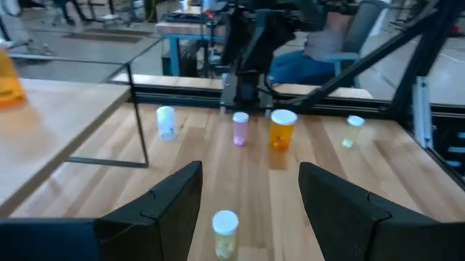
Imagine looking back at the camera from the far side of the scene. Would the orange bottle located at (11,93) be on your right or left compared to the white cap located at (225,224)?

right

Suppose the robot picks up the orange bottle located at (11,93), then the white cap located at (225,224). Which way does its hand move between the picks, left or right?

right

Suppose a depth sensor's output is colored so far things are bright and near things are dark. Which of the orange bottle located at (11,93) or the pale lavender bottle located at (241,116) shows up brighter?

the pale lavender bottle

